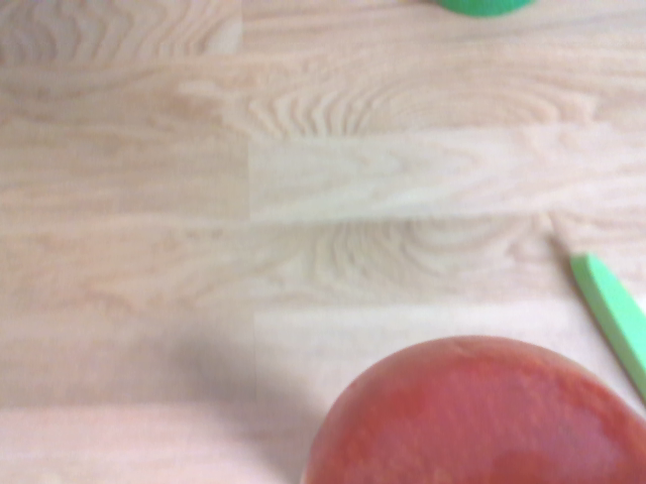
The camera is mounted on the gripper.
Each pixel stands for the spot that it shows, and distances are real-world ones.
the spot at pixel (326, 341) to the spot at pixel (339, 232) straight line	61 mm.
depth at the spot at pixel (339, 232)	343 mm.
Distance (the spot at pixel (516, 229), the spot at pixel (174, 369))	206 mm.
